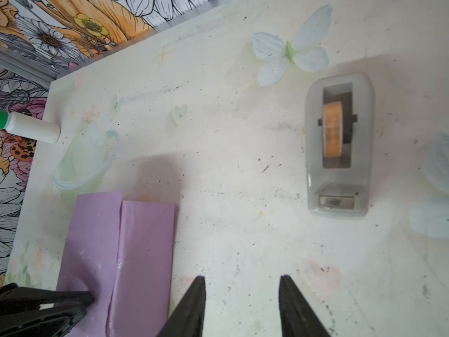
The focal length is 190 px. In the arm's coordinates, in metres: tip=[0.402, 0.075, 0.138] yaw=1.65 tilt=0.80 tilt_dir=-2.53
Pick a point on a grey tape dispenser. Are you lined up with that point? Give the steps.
Grey tape dispenser: at (339, 146)
Spot straight below the gripper: (293, 250)
Error right in the picture: about 0.052 m
Error up in the picture: about 0.083 m
Picture right, in the arm's axes = (cos(yaw), sin(yaw)) = (cos(1.65), sin(1.65)) = (-0.079, 0.997)
Picture up, in the arm's axes = (-sin(yaw), cos(yaw)) = (-0.997, -0.079)
Move = error right * picture right + error up * picture up = 0.052 * (-0.079, 0.997) + 0.083 * (-0.997, -0.079) = (-0.087, 0.045) m
Target = tip + move = (0.402, 0.075) + (-0.087, 0.045) = (0.315, 0.120) m
Distance to move = sqrt((-0.087)^2 + 0.045^2) = 0.098 m
Lined up (within 0.02 m)? 0.098 >= 0.02, so no
